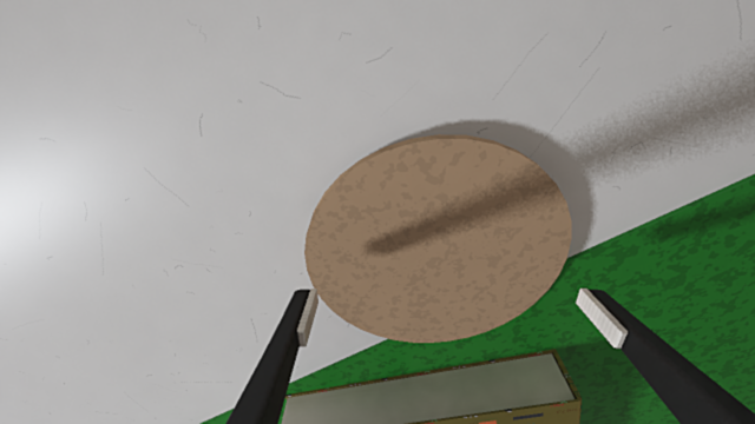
Gripper needs to go left or right to reach the point at (x=87, y=353)?
left

The gripper needs to line up with the point at (x=621, y=101); what side-to-side move does that take, in centimeters? Roughly is fine. Digits only. Use signs: + is right.
5

Looking at this frame, should the TCP go left to align with the point at (x=175, y=19)? Write 1 for yes and 0 for no.
1

Ignoring left-right and up-down, how far ahead of the fingers along the gripper's axis is the point at (x=87, y=353), in centimeters? Roughly is fine. Digits only.
3

pointing line of jaws within 4 cm of the coaster seen at (x=438, y=238)
Write 1 for yes and 0 for no.
1

